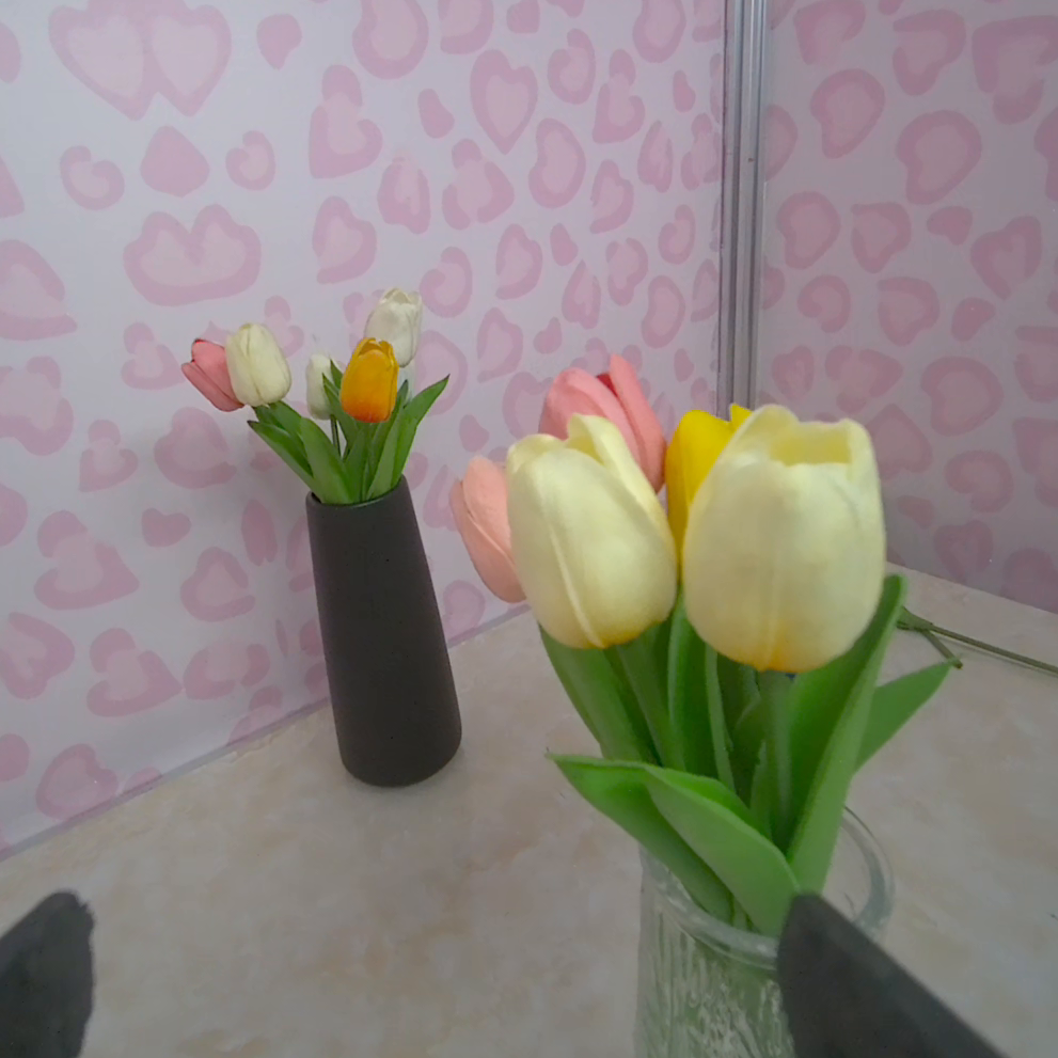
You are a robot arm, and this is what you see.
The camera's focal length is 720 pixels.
A bar sliding in from the right side of the image would reach which one last, the black vase or the yellow tulip at pixel (x=784, y=554)?
the black vase
If the gripper traveled in a straight line from the camera to each object, which trip would be longer, the black vase or the yellow tulip at pixel (x=784, y=554)?
the black vase
If motion from the green leaf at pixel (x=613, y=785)'s position to the black vase's position continued one more equal step, would it end up to the left or right of the black vase?
left
First claim: the yellow tulip at pixel (x=784, y=554) is closer to the camera than the yellow-cream tulip at pixel (x=691, y=447). Second claim: the yellow-cream tulip at pixel (x=691, y=447) is closer to the camera than the yellow tulip at pixel (x=784, y=554). Which should be accepted, the first claim or the second claim?
the first claim
Suppose a pointer is wrongly resting on the green leaf instead of the yellow tulip at pixel (x=784, y=554). To fix it, should it slide left or right in the picture?
right
Suppose someone stood far beyond both objects, looking straight back toward the camera. Which would be farther from them, the green leaf or the black vase?
the green leaf
